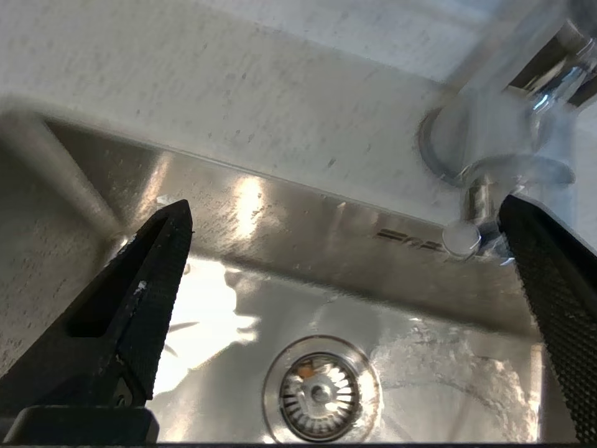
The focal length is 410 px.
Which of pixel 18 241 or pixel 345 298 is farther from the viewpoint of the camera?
pixel 345 298

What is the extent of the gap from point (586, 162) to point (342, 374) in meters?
0.305

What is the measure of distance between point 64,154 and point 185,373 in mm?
237

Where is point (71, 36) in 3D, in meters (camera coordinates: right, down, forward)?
(-0.148, -0.122, 0.270)

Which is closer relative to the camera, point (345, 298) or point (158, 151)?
point (158, 151)

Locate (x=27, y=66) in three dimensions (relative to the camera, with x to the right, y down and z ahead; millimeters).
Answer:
(-167, -97, 256)

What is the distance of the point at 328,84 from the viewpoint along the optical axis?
11.43 inches

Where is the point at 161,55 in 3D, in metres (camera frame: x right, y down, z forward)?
(-0.092, -0.114, 0.279)

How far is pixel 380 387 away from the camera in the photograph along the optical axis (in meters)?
0.441

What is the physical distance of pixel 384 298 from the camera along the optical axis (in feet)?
1.482

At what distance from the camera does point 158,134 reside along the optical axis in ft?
0.862

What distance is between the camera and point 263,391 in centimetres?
41.7

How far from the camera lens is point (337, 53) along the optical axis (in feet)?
0.948

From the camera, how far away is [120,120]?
0.261 m

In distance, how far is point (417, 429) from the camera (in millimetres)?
435

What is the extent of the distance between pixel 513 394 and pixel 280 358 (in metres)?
0.273

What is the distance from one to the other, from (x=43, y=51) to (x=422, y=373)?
0.452 meters

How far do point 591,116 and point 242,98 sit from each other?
0.818 feet

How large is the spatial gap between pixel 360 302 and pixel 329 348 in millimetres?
61

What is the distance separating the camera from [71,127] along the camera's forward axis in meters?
0.258

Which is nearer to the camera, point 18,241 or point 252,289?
point 18,241
